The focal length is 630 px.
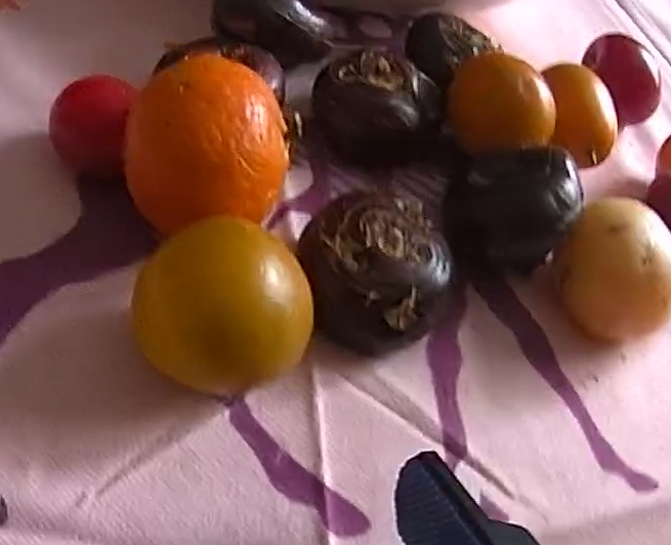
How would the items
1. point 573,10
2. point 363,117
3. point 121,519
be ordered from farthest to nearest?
point 573,10 → point 363,117 → point 121,519

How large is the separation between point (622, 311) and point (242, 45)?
137 millimetres

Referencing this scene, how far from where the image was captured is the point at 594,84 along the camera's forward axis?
21.1 cm

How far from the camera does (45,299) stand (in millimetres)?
140

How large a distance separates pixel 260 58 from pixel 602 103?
12.3 centimetres

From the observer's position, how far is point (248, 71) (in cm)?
14.6

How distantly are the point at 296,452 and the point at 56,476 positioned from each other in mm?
52

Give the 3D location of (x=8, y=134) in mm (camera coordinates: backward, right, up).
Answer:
(-169, -97, 43)

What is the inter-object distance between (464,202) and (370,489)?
3.18 inches

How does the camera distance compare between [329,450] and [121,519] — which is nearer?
[121,519]

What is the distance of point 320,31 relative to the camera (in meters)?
0.199

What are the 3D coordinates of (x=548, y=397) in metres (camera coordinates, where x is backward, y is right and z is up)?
(-0.161, 0.059, -0.032)

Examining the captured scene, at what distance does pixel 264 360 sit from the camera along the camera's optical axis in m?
0.125

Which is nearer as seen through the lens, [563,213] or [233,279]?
[233,279]

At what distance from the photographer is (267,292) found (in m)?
0.123

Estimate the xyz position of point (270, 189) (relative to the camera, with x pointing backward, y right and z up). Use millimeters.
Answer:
(-147, -15, 20)

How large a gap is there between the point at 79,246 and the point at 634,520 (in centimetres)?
16.3

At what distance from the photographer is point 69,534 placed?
10.9 centimetres

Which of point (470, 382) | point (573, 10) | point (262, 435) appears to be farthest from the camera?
point (573, 10)

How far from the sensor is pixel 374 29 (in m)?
0.249

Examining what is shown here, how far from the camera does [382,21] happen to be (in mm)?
255

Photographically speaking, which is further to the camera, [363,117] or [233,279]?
[363,117]

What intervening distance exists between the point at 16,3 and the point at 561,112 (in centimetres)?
21.0
